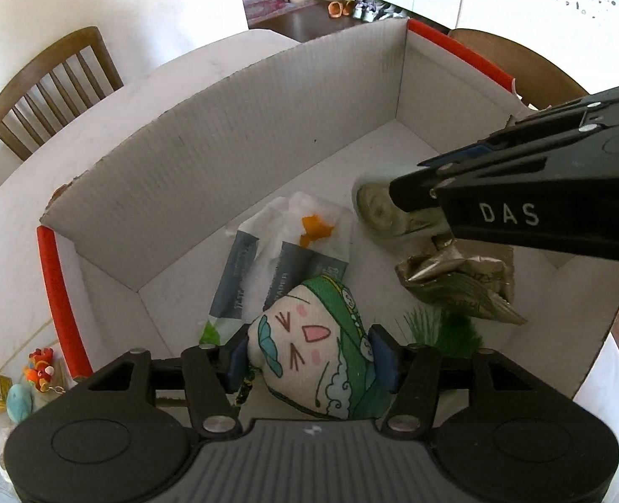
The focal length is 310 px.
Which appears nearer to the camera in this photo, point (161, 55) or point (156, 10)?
point (156, 10)

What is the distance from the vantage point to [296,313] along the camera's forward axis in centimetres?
13.3

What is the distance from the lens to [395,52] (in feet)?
0.66

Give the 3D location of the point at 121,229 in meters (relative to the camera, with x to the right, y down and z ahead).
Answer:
(-0.116, -0.014, 0.170)

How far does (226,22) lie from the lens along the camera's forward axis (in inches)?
36.82

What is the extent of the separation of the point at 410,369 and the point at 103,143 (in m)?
0.39

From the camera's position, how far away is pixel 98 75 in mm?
721

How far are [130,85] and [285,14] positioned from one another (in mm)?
2247

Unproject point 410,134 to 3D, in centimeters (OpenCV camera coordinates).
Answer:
(9.1, -10.7, 26.3)

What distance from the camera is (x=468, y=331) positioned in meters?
0.18

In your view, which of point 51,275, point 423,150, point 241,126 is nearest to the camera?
point 51,275

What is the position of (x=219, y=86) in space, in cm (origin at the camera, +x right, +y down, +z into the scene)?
(-5.0, -9.0, 15.1)

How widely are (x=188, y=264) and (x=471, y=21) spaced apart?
6.344 ft

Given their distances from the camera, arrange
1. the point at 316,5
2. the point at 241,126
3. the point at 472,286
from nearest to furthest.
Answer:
the point at 472,286 → the point at 241,126 → the point at 316,5

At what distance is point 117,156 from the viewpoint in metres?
0.14

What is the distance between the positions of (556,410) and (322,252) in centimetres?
15.3

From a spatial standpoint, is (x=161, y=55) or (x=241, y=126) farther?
(x=161, y=55)

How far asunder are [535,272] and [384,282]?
12.5 cm

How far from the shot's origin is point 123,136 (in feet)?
1.00

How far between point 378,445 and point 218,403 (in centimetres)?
3.9

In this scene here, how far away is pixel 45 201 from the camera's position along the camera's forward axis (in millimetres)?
277

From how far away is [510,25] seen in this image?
1.05 meters

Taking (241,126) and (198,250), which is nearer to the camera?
(241,126)
